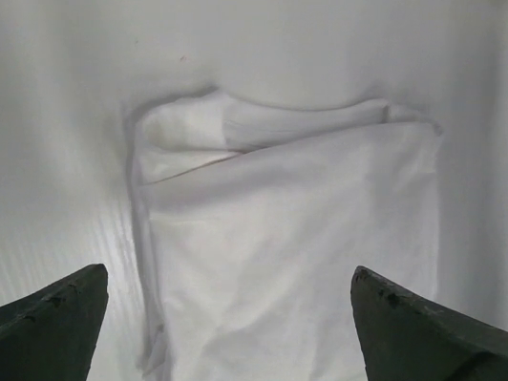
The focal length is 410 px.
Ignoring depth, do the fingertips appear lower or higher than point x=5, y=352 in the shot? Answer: The fingertips are higher in the shot.
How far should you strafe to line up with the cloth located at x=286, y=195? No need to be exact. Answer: Around 4 cm to the right.
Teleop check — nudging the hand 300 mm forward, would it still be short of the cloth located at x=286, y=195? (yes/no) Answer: No.
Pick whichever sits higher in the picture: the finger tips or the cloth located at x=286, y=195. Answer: The cloth located at x=286, y=195 is higher in the picture.
